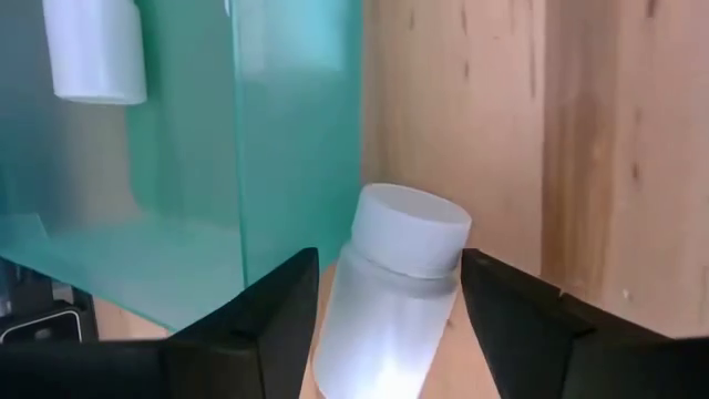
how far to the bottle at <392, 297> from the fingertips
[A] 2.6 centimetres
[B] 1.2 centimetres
B
